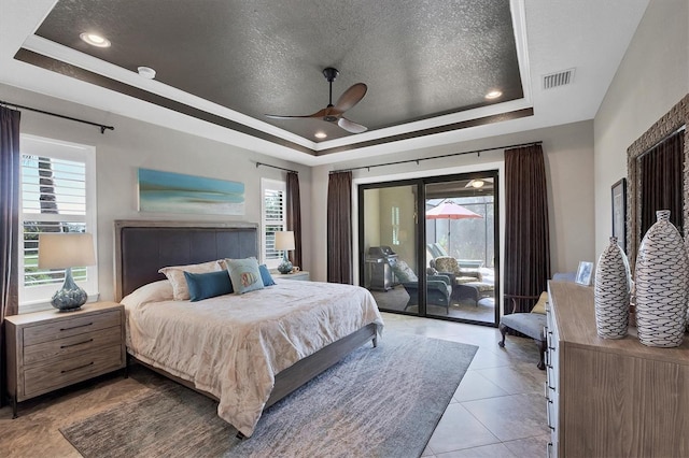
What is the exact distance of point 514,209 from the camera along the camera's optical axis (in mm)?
4148

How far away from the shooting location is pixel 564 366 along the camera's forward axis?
3.65 feet

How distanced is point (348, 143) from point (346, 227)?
4.71 feet

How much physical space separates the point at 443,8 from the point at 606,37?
3.66 feet

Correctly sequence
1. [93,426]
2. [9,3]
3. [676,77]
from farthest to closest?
[93,426] > [9,3] > [676,77]

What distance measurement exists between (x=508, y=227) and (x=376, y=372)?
255 cm

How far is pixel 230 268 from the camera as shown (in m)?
3.61

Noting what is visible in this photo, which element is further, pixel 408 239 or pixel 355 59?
pixel 408 239

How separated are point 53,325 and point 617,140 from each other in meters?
4.89

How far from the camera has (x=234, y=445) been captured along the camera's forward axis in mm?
2117

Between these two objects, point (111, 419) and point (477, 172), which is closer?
point (111, 419)

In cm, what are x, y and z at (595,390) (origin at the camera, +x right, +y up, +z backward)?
(84, -54, -107)

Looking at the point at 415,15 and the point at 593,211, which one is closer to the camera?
the point at 415,15

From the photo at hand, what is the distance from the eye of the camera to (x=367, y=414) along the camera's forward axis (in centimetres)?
246

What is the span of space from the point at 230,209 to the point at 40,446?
3.05m

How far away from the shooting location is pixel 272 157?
5.35m

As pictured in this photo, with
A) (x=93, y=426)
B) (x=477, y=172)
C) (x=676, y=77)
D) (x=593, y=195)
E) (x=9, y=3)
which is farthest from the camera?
(x=477, y=172)

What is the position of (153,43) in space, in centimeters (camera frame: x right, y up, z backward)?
(-151, 146, -252)

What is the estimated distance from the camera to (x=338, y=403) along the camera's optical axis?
2.61 metres

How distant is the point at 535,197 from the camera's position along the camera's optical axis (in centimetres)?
400

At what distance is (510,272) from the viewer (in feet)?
13.6

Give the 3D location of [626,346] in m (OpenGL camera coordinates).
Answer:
(0.94, -0.39, -1.07)

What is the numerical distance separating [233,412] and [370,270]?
3788mm
